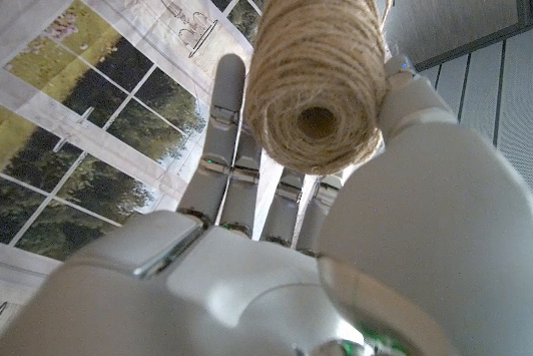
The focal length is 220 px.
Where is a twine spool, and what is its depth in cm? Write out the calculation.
Location: (316, 80)
Edges: (246, 87), (385, 87)
Size in the image = 385 - 246 = 139 px
Actual size ~ 5.5 cm
Depth = focal length * actual size / size in the image = 220 * 5.5 / 139 = 8.7 cm
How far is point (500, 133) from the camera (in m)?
1.325
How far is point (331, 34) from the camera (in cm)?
8.1
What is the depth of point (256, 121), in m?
0.096
